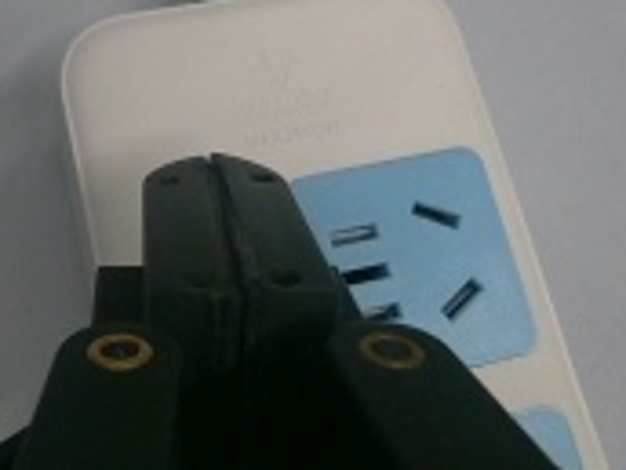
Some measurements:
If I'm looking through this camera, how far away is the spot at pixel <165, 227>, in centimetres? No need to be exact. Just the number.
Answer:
9
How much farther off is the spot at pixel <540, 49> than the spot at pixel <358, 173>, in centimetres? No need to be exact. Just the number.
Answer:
5
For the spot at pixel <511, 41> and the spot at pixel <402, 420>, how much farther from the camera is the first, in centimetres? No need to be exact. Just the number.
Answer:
11
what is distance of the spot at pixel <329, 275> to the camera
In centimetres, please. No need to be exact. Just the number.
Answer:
8
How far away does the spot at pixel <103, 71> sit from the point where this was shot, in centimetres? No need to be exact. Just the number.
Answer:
12
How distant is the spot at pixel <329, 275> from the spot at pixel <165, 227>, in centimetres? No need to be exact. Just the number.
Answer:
2
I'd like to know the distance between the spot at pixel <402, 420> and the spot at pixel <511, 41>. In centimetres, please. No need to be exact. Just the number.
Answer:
13
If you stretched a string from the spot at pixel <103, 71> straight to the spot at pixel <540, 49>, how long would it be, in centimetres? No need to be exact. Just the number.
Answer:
10
